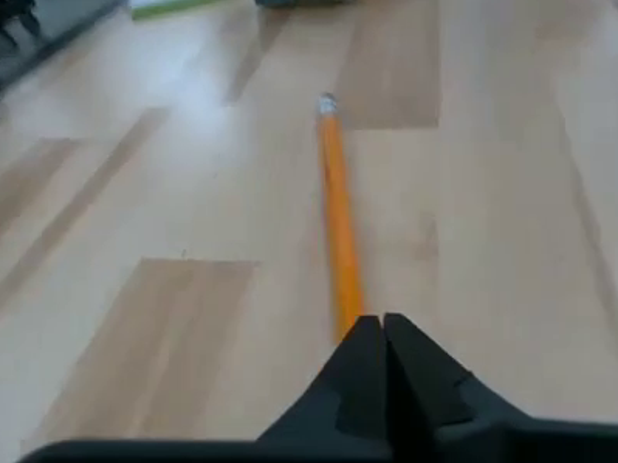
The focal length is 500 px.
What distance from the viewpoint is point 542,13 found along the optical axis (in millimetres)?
224

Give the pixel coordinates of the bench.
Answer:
(519, 202)

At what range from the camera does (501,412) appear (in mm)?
62

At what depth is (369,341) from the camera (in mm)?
89

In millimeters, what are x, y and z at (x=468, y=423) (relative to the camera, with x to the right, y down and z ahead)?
(19, 23, 60)

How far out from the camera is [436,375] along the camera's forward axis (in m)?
0.074

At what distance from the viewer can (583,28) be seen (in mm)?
208

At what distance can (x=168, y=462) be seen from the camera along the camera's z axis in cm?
3.4

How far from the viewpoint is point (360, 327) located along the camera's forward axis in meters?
0.097

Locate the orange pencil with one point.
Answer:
[339, 233]

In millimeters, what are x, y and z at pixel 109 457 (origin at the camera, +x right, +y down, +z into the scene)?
(-14, 16, 34)

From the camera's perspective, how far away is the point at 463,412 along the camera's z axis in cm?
6.3
